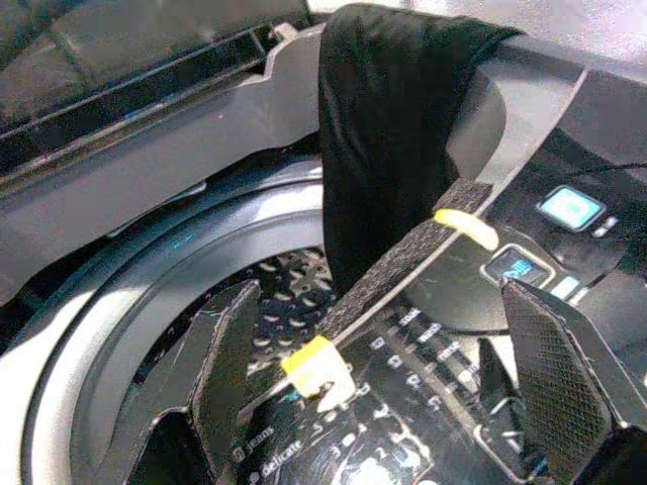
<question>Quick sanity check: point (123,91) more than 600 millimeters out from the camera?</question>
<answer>no</answer>
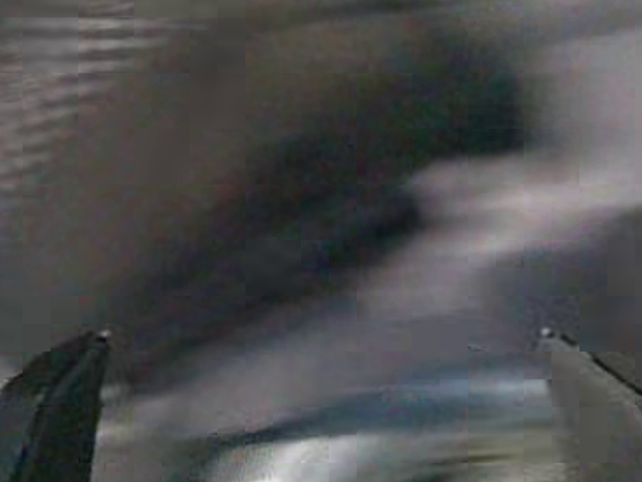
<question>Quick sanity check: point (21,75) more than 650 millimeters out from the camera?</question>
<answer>no</answer>
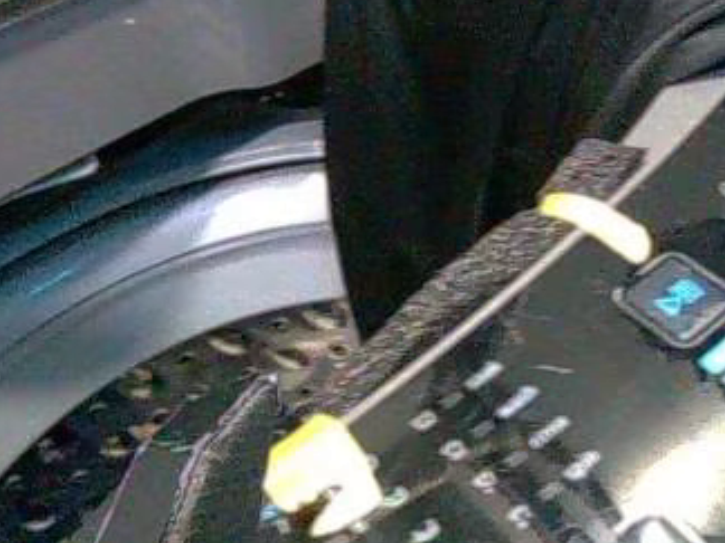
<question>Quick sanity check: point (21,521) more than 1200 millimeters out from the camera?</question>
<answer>no</answer>
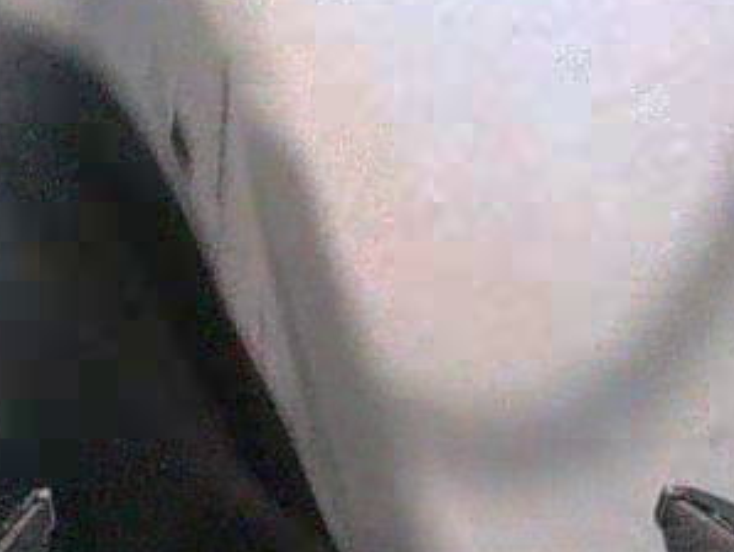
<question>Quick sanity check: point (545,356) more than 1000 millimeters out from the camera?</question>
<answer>no</answer>
